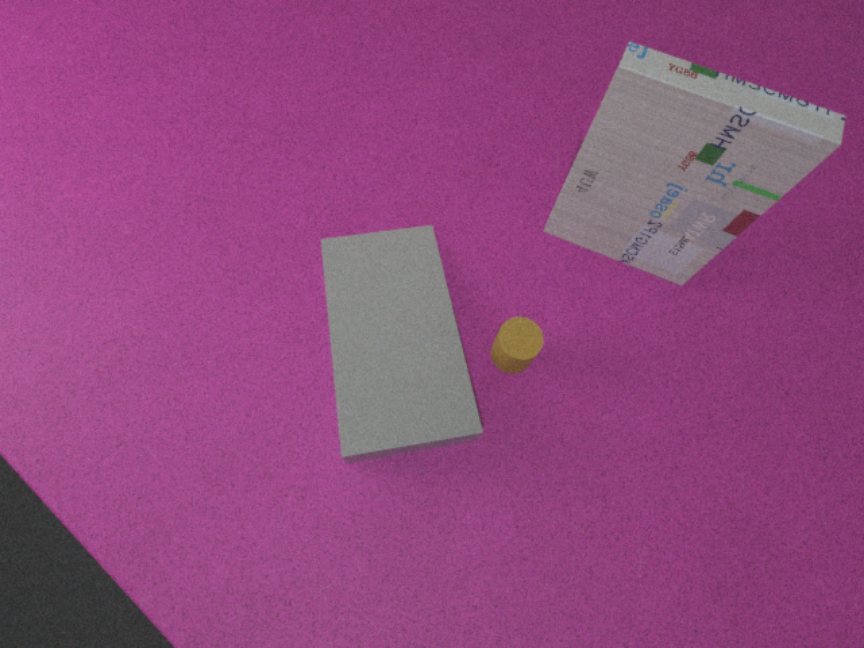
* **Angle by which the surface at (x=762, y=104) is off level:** 0°
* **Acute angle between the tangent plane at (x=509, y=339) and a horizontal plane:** 0°
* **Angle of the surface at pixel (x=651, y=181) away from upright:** 0°
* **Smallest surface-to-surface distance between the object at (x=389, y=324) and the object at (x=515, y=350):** 0.9 inches
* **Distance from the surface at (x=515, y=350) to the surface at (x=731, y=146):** 6.4 inches
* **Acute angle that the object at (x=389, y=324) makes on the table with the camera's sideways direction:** 80°
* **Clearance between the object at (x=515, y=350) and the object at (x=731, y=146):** 3.5 inches
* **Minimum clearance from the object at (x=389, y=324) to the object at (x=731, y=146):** 3.3 inches
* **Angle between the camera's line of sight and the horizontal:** 68°
